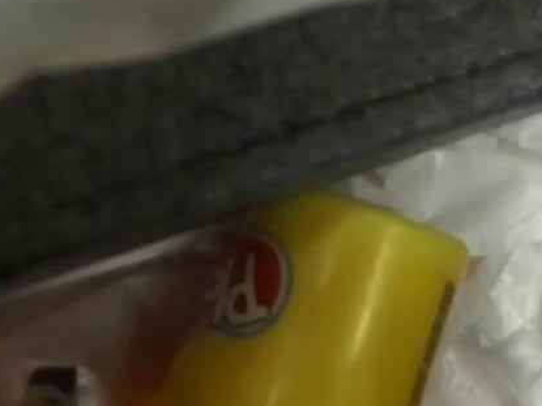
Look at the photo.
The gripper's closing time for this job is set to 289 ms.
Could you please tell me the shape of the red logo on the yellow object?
Round, like a circle
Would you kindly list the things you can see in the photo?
There is a yellow object with a red logo, a dark grey bar, and crinkled white plastic-like material.
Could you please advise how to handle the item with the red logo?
Grip it gently by its sides
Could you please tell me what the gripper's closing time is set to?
289 ms
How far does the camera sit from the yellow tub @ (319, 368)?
0.151 m
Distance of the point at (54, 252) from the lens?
0.129 m
